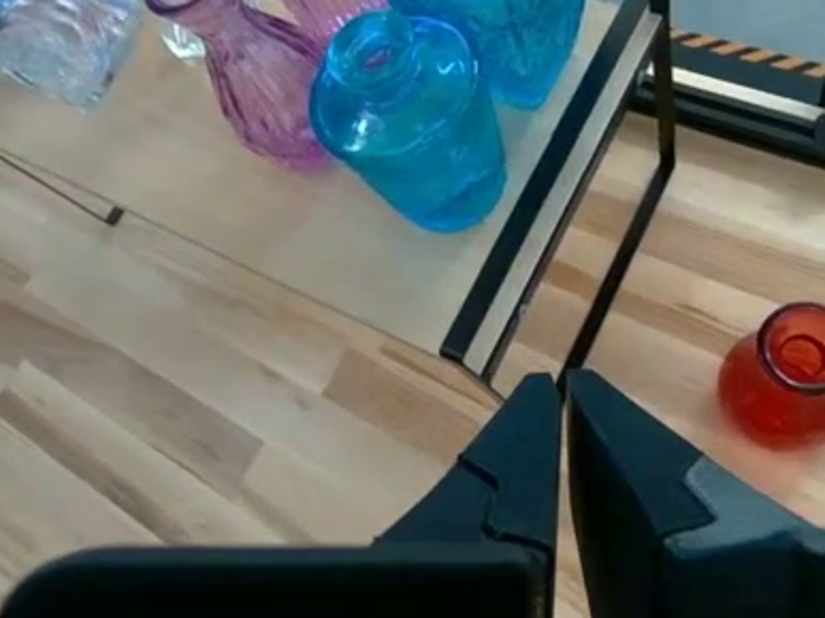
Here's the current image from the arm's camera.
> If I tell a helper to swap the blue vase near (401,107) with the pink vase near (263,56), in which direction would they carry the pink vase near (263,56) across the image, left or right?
Right
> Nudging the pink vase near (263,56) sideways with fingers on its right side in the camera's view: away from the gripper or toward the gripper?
Away from the gripper
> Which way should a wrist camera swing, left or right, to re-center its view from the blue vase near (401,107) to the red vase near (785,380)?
Right
